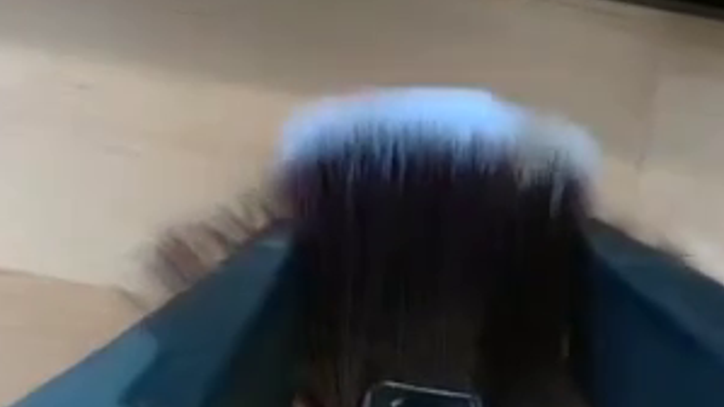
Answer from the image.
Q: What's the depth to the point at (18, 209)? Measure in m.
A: I'd say 0.092 metres.
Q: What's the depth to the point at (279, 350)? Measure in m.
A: I'd say 0.092 metres.
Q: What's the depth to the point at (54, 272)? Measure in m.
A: I'd say 0.093 metres.
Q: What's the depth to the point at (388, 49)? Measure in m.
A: I'd say 0.091 metres.
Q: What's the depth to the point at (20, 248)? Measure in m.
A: I'd say 0.092 metres.
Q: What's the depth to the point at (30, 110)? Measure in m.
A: I'd say 0.091 metres.
